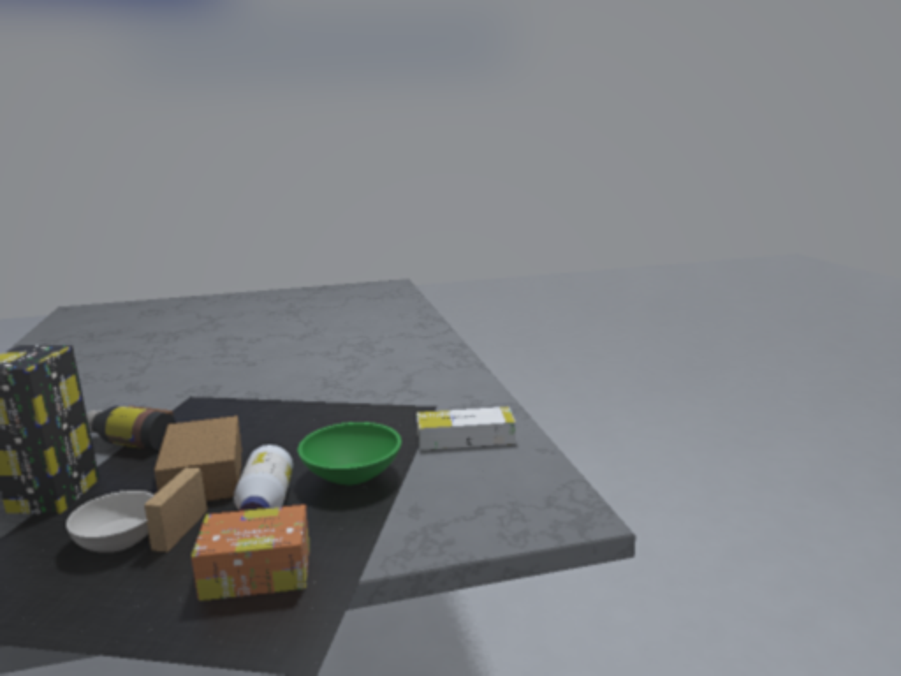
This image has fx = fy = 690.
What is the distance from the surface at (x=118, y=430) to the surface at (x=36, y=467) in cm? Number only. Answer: 15.0
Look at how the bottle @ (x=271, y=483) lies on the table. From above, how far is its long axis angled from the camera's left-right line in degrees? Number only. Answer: 86
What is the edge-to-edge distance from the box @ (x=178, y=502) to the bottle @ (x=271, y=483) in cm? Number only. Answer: 3.8
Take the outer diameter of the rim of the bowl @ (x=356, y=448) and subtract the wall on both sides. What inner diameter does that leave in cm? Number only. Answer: 11.2
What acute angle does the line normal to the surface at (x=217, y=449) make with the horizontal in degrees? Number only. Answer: 90
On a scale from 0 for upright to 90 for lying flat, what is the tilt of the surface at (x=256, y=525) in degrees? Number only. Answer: 90
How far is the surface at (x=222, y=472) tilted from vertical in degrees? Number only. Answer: 0
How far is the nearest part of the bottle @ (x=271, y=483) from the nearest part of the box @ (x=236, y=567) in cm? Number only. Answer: 2.6
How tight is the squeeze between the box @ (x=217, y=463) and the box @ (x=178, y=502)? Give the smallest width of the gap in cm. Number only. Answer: 1.5
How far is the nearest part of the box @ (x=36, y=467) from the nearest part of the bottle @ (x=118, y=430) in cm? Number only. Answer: 6.4
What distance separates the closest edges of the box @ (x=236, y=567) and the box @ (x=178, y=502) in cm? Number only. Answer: 4.8
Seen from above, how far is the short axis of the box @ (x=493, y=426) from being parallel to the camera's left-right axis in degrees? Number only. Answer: 85
